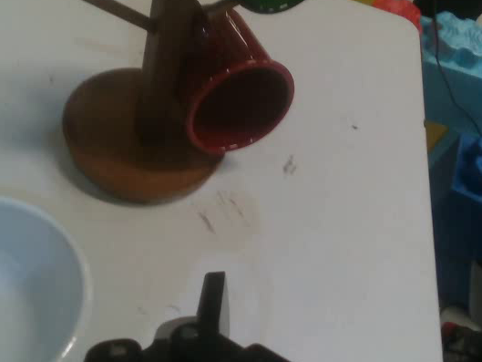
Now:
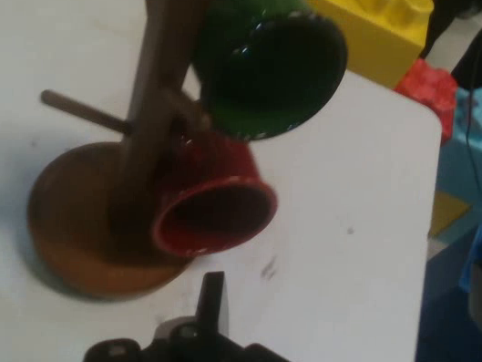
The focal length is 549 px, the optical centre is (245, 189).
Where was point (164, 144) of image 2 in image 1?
[188, 37]
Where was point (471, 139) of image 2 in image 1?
[441, 61]
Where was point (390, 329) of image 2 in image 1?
[405, 204]
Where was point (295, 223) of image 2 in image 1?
[304, 125]
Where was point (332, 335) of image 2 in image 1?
[355, 213]
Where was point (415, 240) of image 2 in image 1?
[413, 128]
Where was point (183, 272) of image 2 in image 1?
[213, 175]
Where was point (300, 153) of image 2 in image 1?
[296, 66]
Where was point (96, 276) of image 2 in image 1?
[138, 182]
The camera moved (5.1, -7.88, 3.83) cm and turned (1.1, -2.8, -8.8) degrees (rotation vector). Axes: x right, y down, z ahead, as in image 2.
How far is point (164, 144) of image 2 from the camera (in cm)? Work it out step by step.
Match in image 1: (188, 37)
Lens distortion: small
Without the rotation = (188, 37) rotated by (-1.1, 2.8, 8.8) degrees = (238, 44)
Parallax in y = 44 − 144 = -100 px
Pixels from centre = 44 − 189 = -145 px
Depth = (focal length × move down − pixels from centre × move ahead) / parallax = (549 × (-7.88) − (-145) × 3.83) / (-100) = (-4326.12 − (-555.35)) / (-100) = -3770.77 / (-100) = 37.7 cm
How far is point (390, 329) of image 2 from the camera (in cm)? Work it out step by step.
Match in image 1: (405, 204)
Lens distortion: small
Without the rotation = (405, 204) rotated by (-1.1, 2.8, 8.8) degrees = (430, 242)
Parallax in y = 242 − 329 = -87 px
Pixels from centre = 242 − 189 = 53 px
Depth = (focal length × move down − pixels from centre × move ahead) / parallax = (549 × (-7.88) − 53 × 3.83) / (-87) = (-4326.12 − 202.99) / (-87) = -4529.11 / (-87) = 52.1 cm
